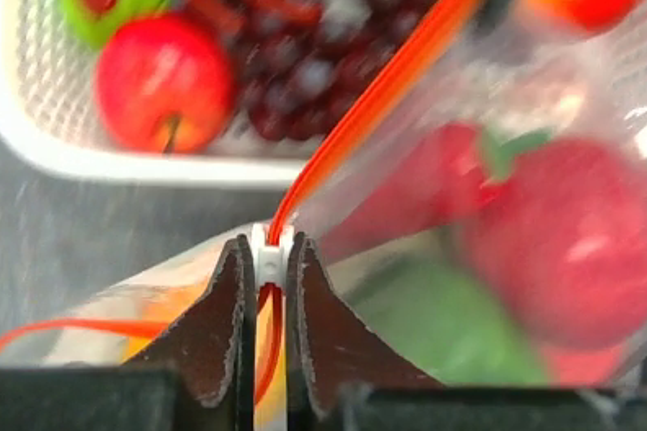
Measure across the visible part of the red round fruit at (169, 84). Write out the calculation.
True size ≈ 7.3 cm
Edges: (95, 84), (232, 84)
Size in the image = 232 − 95 = 137 px
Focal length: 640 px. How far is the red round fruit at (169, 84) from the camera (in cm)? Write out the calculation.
Depth = focal length × true size / size in the image = 640 × 7.3 / 137 = 34.1 cm
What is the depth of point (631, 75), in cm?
31.5
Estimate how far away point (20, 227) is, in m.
0.42
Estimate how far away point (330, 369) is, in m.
0.08
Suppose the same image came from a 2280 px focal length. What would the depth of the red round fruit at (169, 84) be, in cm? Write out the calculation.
Depth = focal length × true size / size in the image = 2280 × 7.3 / 137 = 121.5 cm
